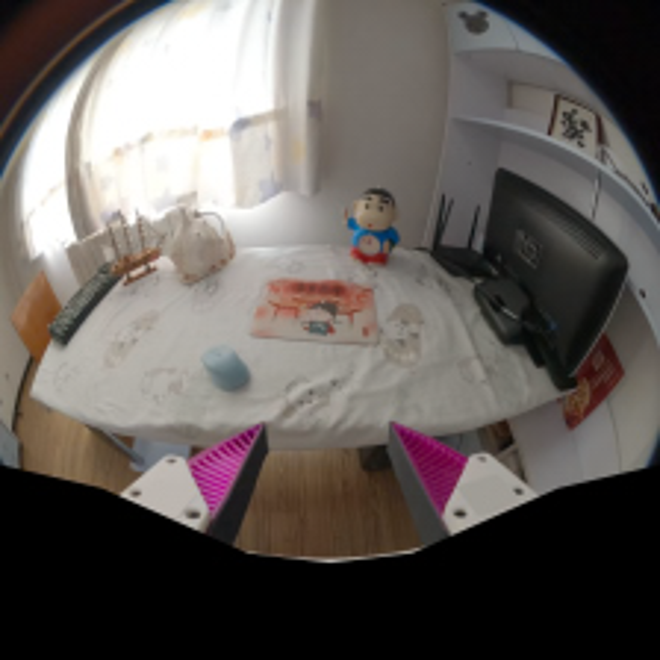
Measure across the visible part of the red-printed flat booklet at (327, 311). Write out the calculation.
Actual size: about 26.4 cm
Endpoints: (258, 308), (376, 314)
Size in pixels = sqrt((376 - 258)^2 + (314 - 308)^2) = 118 px
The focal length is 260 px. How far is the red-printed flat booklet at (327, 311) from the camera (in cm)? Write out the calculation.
Distance from the camera = focal length * actual size / size in pixels = 260 * 26.4 / 118 = 58.2 cm
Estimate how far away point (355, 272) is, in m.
0.69
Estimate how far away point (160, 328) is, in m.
0.49
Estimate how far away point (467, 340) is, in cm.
53.4
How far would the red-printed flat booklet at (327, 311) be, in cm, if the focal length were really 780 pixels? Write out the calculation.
Distance from the camera = focal length * actual size / size in pixels = 780 * 26.4 / 118 = 174.5 cm
